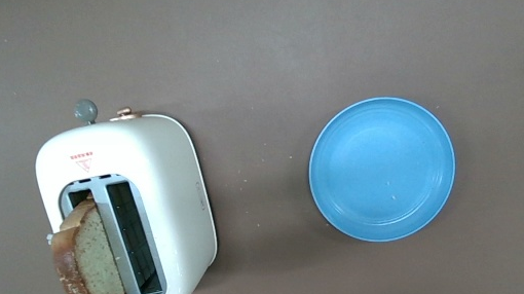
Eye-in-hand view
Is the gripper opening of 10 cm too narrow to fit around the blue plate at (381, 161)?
yes
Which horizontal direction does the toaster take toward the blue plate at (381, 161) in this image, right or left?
right
